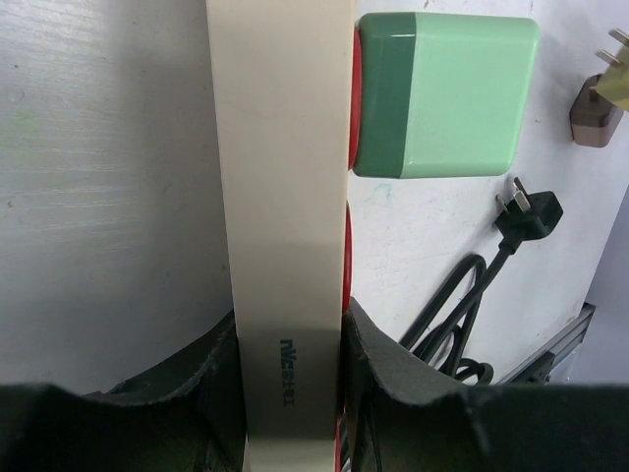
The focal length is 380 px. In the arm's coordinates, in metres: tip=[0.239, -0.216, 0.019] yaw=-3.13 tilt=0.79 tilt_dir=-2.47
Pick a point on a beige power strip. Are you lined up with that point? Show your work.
Beige power strip: pixel (280, 51)
Going straight down, the gripper lands at: (279, 287)
Gap right in the image ≈ -0.029 m
Gap up in the image ≈ 0.084 m
Image right, in the arm's axes = (cos(yaw), sin(yaw)) = (cos(-3.13), sin(-3.13)) = (-1.000, -0.012)
Image up, in the arm's axes = (-sin(yaw), cos(yaw)) = (0.012, -1.000)
Move = gap right × image right + gap up × image up = -0.029 × (-1.000, -0.012) + 0.084 × (0.012, -1.000) = (0.030, -0.084) m
Target = tip + move = (0.239, -0.216) + (0.030, -0.084) = (0.269, -0.300) m
Length of the move = √(0.030² + (-0.084)²) = 0.089 m
Lined up (within 0.02 m)? 0.089 ≥ 0.02, so no
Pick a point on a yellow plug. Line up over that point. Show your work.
Yellow plug: pixel (612, 86)
Going straight down, the gripper lands at: (279, 287)
Gap right in the image ≈ 0.210 m
Gap up in the image ≈ 0.080 m
Image right, in the arm's axes = (cos(yaw), sin(yaw)) = (cos(-3.13), sin(-3.13)) = (-1.000, -0.012)
Image up, in the arm's axes = (-sin(yaw), cos(yaw)) = (0.012, -1.000)
Move = gap right × image right + gap up × image up = 0.210 × (-1.000, -0.012) + 0.080 × (0.012, -1.000) = (-0.209, -0.083) m
Target = tip + move = (0.239, -0.216) + (-0.209, -0.083) = (0.030, -0.299) m
Length of the move = √((-0.209)² + (-0.083)²) = 0.225 m
Lined up to begin with (within 0.02 m)? 0.225 ≥ 0.02, so no
